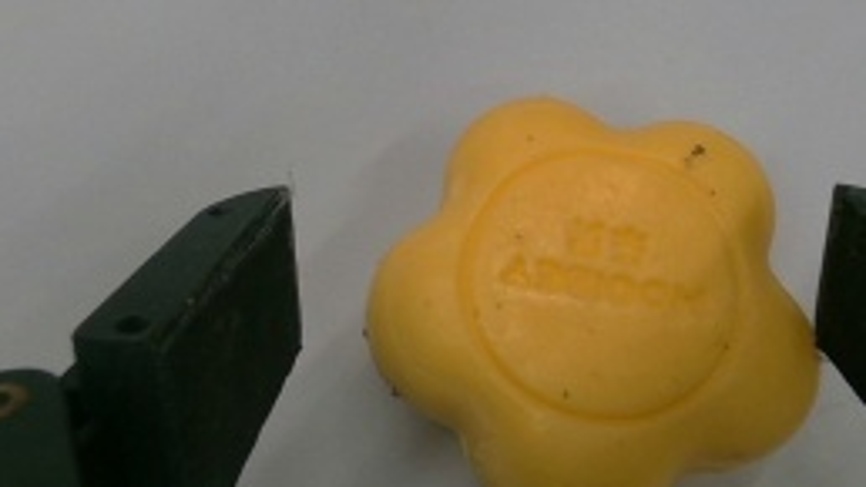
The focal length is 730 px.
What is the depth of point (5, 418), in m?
0.06
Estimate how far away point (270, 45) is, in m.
0.15
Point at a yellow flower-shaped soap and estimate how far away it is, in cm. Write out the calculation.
Location: (589, 330)
Endpoints: (457, 145), (744, 461)
Apparent size = √((744 - 457)² + (461 - 145)²) = 427 px
Actual size ≈ 6.1 cm
Distance from the camera = focal length · actual size / apparent size = 730 · 6.1 / 427 = 10.4 cm
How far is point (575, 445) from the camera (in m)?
0.09
